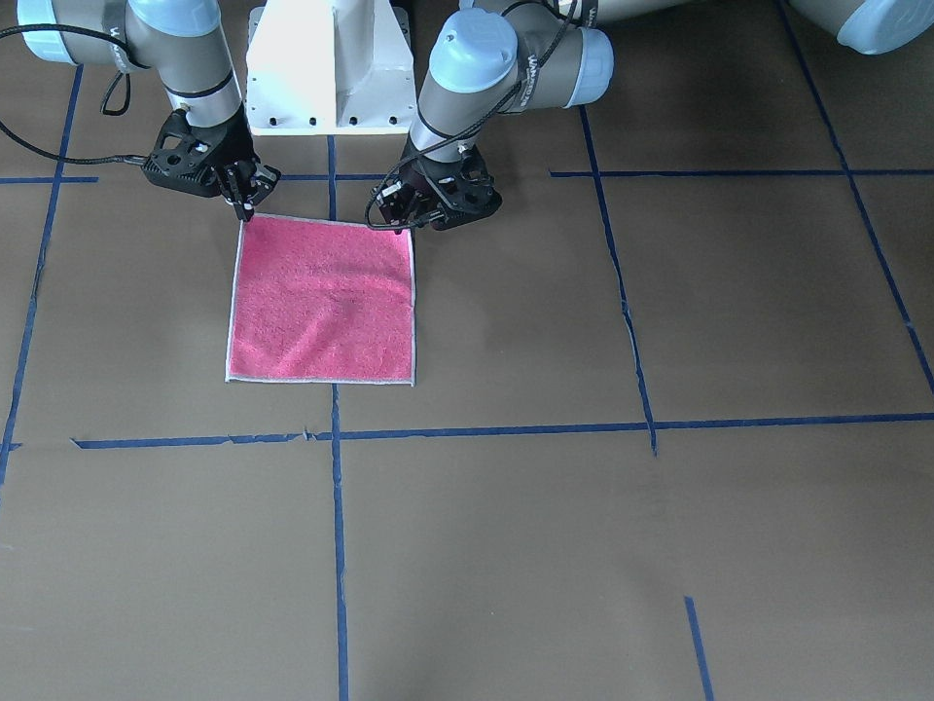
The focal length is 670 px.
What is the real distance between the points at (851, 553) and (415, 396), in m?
0.555
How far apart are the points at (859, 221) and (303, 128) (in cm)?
85.1
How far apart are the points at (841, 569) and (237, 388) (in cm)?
75.7
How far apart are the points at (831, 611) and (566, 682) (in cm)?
32.7
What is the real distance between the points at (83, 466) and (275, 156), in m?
0.518
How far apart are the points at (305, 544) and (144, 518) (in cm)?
19.2
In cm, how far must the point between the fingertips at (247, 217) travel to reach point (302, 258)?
9.1
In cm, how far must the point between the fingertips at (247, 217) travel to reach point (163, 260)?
13.4
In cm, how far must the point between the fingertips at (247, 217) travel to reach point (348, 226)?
14.2
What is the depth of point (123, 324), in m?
0.884
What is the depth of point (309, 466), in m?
0.817
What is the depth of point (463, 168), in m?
0.757
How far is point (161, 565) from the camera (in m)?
0.764
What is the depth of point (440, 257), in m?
0.951
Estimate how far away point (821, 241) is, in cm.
99.4
